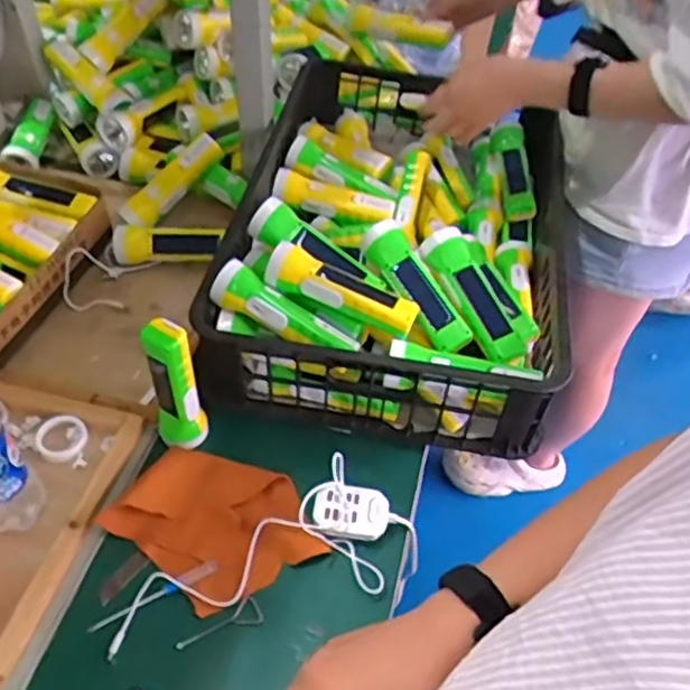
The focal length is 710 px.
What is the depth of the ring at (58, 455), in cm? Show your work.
Endpoints: (33, 438), (88, 438)
Physical size ≈ 6.1 cm
Apparent size = 88 - 33 = 55 px
Depth = focal length × physical size / apparent size = 710 × 6.1 / 55 = 78.7 cm
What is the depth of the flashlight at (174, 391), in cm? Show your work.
Endpoints: (160, 316), (187, 449)
Physical size ≈ 14.2 cm
Apparent size = √((187 - 160)² + (449 - 316)²) = 136 px
Depth = focal length × physical size / apparent size = 710 × 14.2 / 136 = 74.1 cm
